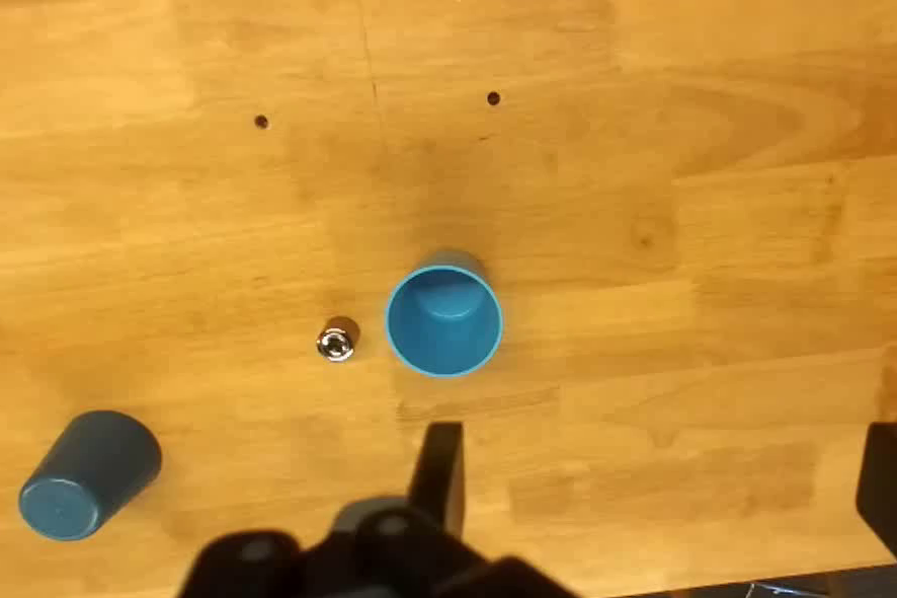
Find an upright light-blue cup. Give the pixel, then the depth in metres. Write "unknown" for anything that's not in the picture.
(444, 323), 0.55 metres
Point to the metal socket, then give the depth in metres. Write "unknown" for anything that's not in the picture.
(338, 340), 0.55 metres
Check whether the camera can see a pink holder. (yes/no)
no
